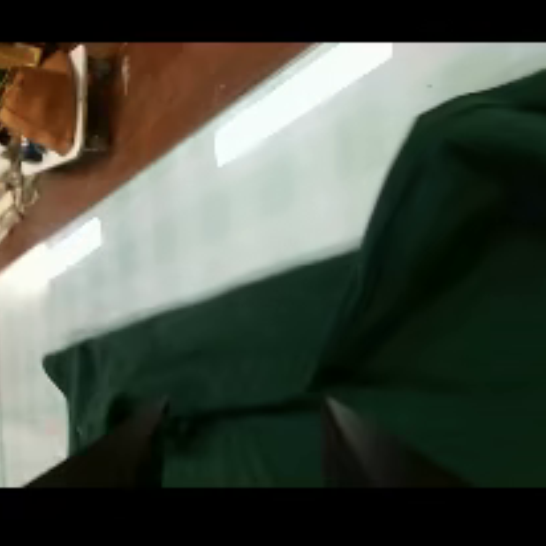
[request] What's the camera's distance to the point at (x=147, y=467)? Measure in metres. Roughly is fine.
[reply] The camera is 0.16 metres from the point at (x=147, y=467).
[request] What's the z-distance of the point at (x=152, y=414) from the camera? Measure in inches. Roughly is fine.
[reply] Looks like 7 inches.
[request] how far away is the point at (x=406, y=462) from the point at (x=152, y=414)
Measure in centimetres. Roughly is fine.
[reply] The distance is about 8 centimetres.
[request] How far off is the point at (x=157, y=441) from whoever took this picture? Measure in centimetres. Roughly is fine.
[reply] It's about 18 centimetres away.
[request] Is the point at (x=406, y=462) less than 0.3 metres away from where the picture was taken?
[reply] Yes.
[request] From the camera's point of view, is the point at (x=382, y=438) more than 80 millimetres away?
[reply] Yes.
